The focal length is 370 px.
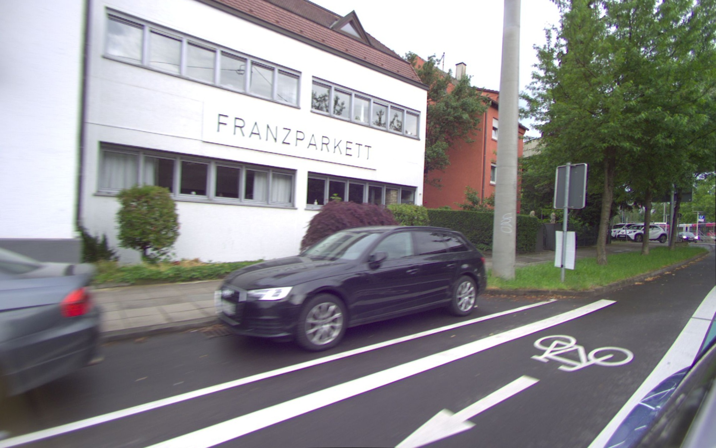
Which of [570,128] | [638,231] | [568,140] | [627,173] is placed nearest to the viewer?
[570,128]

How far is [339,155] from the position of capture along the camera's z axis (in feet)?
53.4

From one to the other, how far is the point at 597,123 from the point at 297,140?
10.1 m

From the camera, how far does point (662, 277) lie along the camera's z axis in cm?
1053

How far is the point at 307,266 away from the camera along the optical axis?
15.1 feet

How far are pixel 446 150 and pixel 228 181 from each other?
45.7 ft

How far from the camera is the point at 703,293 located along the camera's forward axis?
26.4ft

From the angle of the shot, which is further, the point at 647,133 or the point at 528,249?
the point at 528,249

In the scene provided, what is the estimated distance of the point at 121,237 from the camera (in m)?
9.21

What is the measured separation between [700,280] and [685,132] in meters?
4.00

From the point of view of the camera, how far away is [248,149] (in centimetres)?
1376

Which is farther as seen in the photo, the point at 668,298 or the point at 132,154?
the point at 132,154

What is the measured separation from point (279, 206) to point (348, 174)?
3.68m

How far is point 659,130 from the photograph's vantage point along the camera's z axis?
35.6 ft

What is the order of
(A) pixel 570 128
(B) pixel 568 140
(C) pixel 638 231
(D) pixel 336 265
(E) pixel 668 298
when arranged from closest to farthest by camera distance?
(D) pixel 336 265 < (E) pixel 668 298 < (A) pixel 570 128 < (B) pixel 568 140 < (C) pixel 638 231

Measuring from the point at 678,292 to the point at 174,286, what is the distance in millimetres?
10589

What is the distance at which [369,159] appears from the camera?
17.3 m

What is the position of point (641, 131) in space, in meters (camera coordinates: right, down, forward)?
(8.30, -2.43, 10.65)

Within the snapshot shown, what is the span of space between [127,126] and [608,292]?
44.7ft

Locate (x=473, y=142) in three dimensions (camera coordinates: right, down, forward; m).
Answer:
(7.53, -4.64, 23.16)

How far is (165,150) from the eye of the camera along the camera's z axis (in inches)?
478

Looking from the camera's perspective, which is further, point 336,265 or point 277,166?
point 277,166

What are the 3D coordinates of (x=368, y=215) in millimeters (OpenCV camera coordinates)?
(505, -128, 12006)
